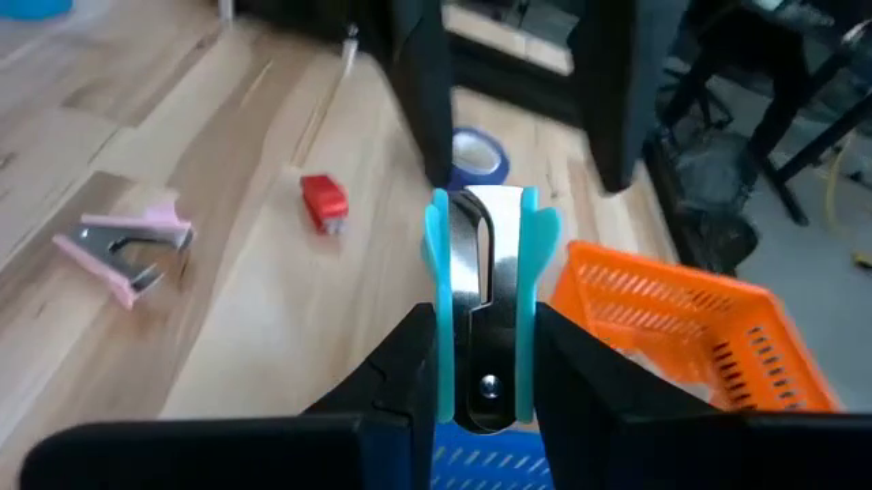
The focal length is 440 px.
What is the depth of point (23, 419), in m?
0.166
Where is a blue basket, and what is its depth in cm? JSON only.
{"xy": [497, 462], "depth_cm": 17.4}
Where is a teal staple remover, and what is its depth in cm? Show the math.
Pixel: (492, 339)
Edges: (480, 431), (494, 185)
Size in the image = sqrt((494 - 480)**2 + (431 - 185)**2) = 246 px
Actual size ~ 5.4 cm
Depth = focal length * actual size / size in the image = 440 * 5.4 / 246 = 9.7 cm
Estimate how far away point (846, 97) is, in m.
2.975
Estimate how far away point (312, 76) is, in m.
0.362
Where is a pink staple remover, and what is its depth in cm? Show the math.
Pixel: (101, 236)
Edges: (91, 273), (158, 206)
Size in the image = sqrt((158 - 91)**2 + (273 - 206)**2) = 95 px
Actual size ~ 4.1 cm
Depth = focal length * actual size / size in the image = 440 * 4.1 / 95 = 19.0 cm
